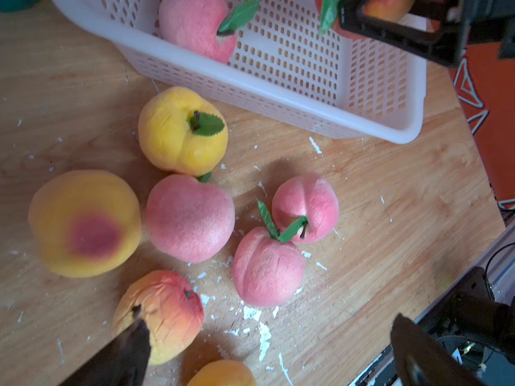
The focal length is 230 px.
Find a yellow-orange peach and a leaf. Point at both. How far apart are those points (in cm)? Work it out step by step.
Yellow-orange peach: pixel (171, 309), depth ≈ 18.6 cm
Leaf: pixel (285, 237), depth ≈ 22.7 cm
Difference across the image ≈ 10.7 cm
Depth difference = 22.7 - 18.6 = 4.1 cm
Straight-line distance = √(difference across the image² + depth difference²) = √(10.7² + 4.1²) = 11.5 cm
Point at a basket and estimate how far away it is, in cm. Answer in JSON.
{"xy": [338, 86], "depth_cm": 35.1}
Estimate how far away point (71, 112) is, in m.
0.229
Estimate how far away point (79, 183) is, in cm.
16.8
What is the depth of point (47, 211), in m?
0.157
